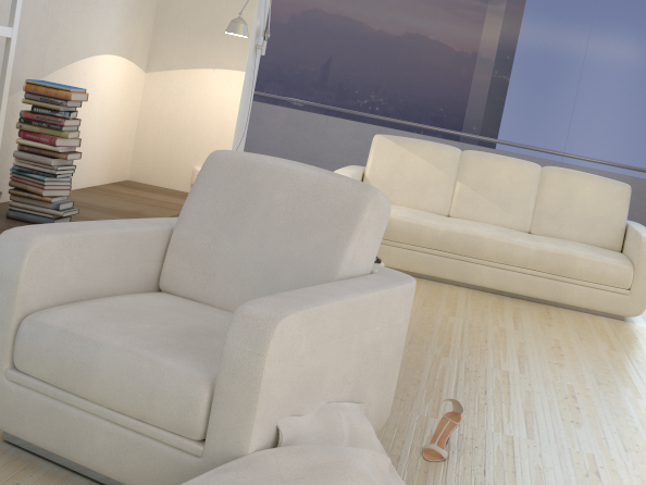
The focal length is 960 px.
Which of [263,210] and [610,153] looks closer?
[263,210]

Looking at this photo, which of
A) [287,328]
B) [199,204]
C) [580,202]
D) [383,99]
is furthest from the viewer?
[383,99]

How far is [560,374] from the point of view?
447 centimetres

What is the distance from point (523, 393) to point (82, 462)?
2.10 meters

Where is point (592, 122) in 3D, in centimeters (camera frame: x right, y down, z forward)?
(255, -114, 896)

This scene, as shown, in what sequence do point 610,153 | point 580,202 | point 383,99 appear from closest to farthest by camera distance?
point 580,202
point 610,153
point 383,99

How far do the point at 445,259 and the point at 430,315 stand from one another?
1.04 metres

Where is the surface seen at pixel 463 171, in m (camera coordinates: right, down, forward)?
(0.99, -0.50, 6.72)

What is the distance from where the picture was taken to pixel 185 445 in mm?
2393

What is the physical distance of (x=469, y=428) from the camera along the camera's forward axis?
11.4ft

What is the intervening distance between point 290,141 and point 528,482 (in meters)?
7.82

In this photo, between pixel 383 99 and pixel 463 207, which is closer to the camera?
pixel 463 207

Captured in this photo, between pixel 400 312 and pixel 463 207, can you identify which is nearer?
pixel 400 312

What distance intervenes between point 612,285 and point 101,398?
4.26 metres

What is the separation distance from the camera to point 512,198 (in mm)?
6625

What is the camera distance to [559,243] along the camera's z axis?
627 cm

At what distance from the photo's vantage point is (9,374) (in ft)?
8.76

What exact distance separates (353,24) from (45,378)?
12.4 meters

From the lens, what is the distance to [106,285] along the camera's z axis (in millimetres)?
2932

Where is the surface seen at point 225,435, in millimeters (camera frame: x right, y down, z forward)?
(-228, 456, 2332)

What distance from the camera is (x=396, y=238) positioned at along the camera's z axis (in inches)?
245

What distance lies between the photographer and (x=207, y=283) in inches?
118

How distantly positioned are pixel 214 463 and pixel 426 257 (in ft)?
13.1
